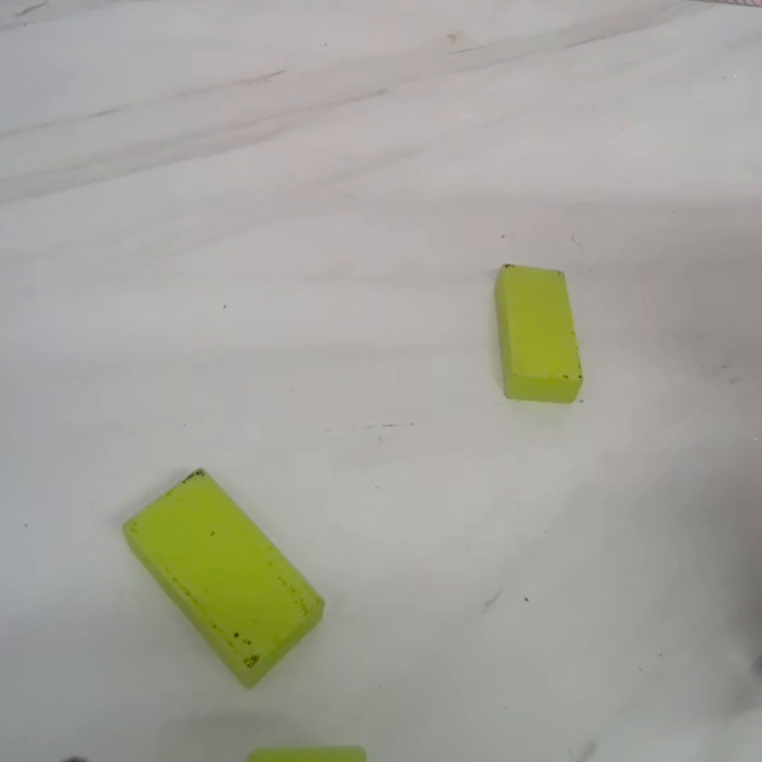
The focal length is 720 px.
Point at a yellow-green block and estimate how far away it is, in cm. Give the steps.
Pixel: (205, 551)
Edge pixels: (163, 496), (289, 649)
Size in the image = sqrt((289 - 163)^2 + (649 - 496)^2) = 198 px
True size: about 6.2 cm
Distance = focal length * true size / size in the image = 720 * 6.2 / 198 = 22.5 cm
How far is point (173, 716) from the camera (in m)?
0.207
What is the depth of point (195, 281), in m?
0.301
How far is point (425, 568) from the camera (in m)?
0.249
